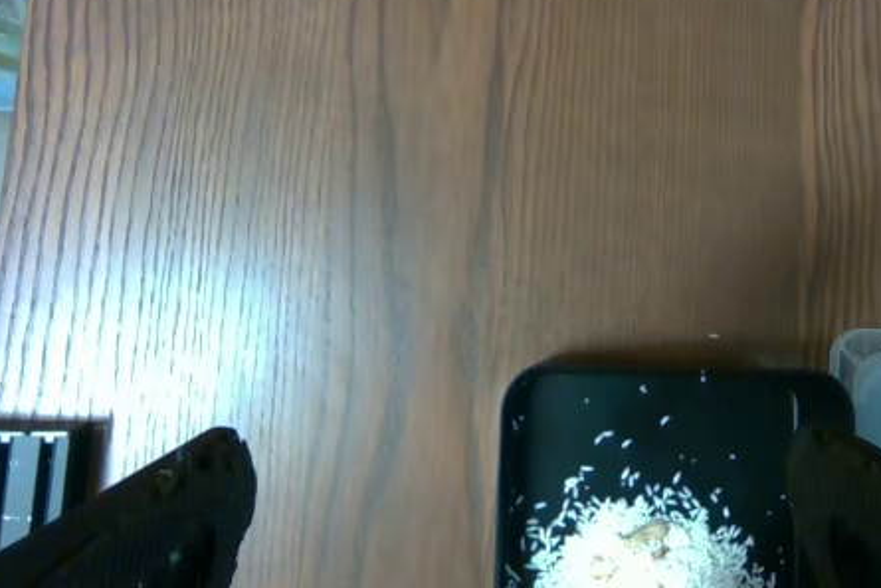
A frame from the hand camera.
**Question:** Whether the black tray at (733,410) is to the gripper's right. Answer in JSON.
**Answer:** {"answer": true}

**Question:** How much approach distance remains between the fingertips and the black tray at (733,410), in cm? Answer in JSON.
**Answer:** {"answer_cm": 21.6}

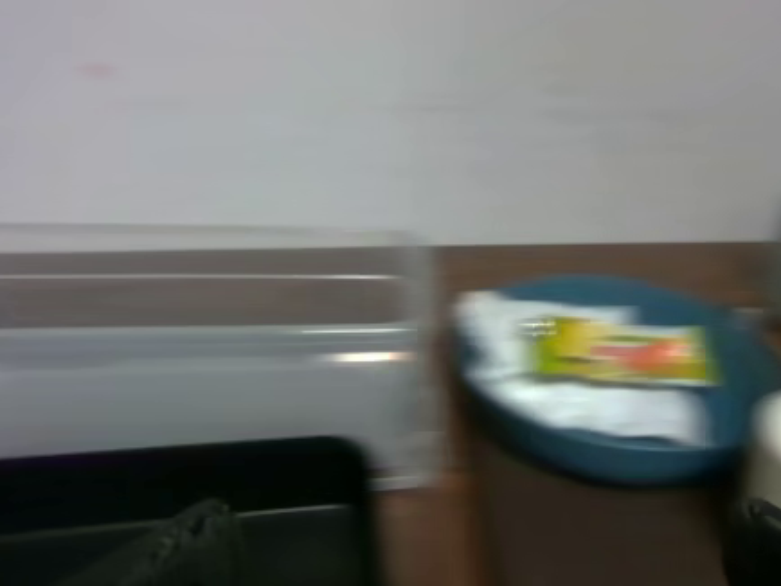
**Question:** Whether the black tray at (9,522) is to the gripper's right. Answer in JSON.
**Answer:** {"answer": false}

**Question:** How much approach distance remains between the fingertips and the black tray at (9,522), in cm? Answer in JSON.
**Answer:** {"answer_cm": 13.6}

